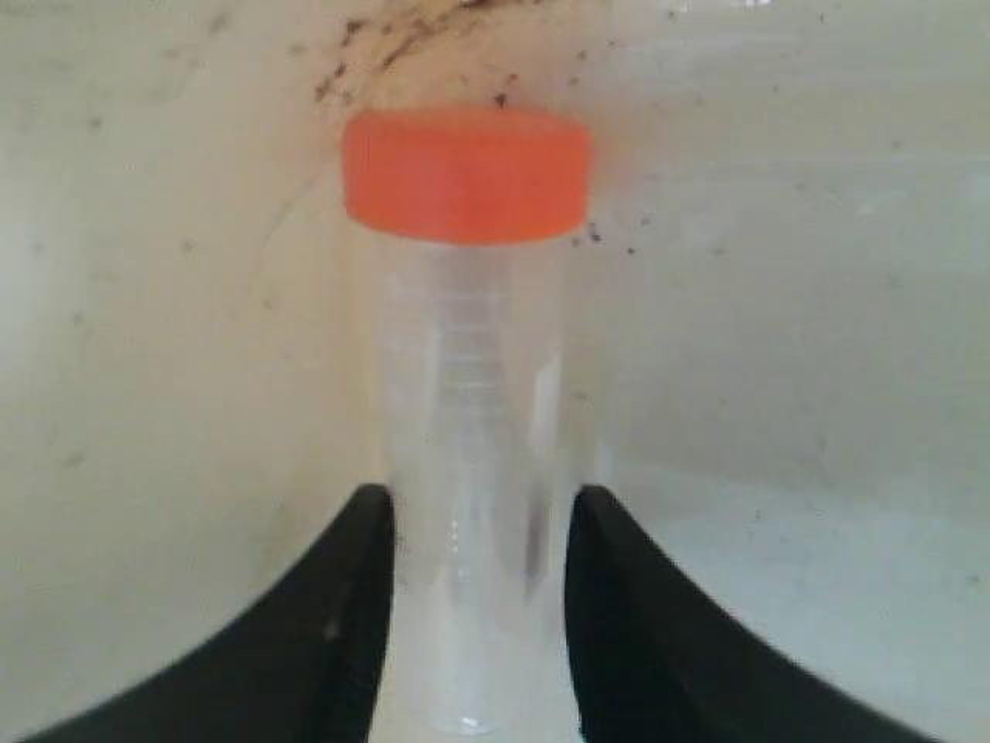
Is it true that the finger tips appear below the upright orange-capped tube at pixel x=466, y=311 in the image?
yes
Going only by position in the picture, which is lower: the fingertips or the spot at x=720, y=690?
the spot at x=720, y=690
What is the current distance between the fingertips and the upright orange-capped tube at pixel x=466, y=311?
4.1 centimeters
